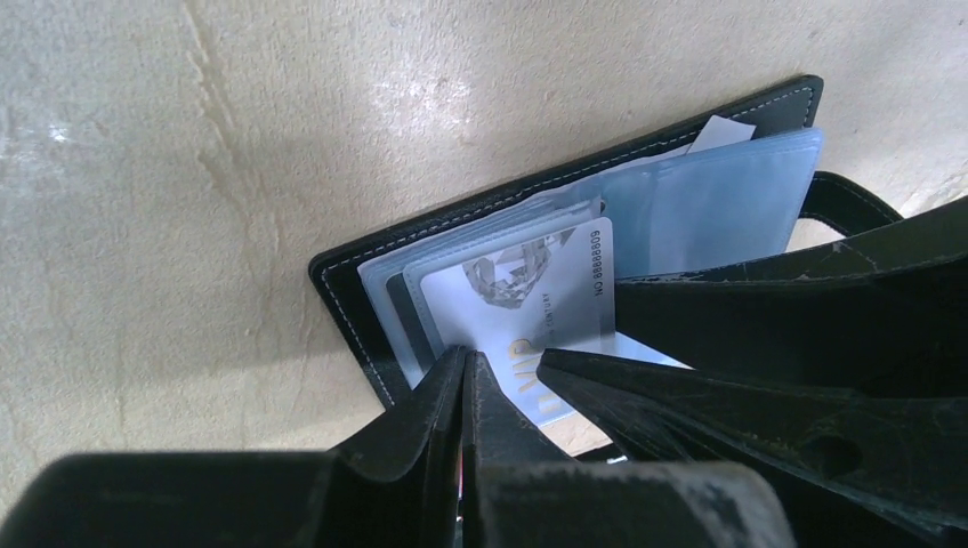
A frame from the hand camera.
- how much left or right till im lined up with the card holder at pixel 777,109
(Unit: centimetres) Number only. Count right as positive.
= 9.4
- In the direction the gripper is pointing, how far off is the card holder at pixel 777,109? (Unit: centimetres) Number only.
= 5.4
